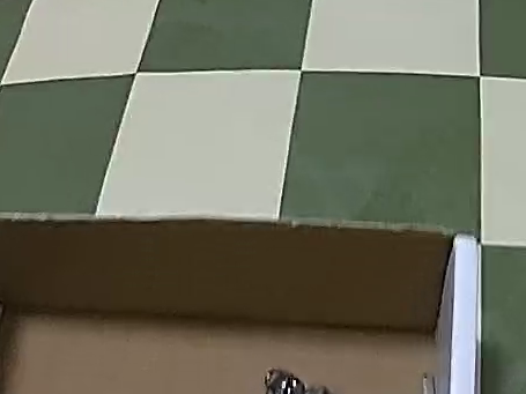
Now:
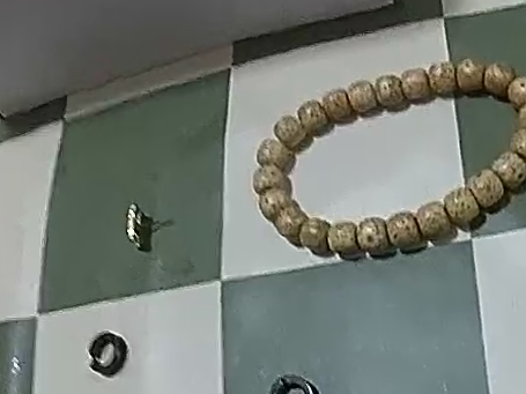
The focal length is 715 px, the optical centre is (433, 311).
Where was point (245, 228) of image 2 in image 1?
out of view
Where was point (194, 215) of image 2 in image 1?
out of view
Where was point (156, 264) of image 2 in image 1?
out of view
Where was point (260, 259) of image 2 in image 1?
out of view
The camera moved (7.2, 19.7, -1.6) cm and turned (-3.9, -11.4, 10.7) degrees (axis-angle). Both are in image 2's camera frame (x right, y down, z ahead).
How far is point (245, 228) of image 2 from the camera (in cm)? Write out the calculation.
In image 1: out of view, so can't triangulate
Depth ~ 20.9 cm
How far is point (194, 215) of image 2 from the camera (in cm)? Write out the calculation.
In image 1: out of view, so can't triangulate
Depth ~ 21.5 cm
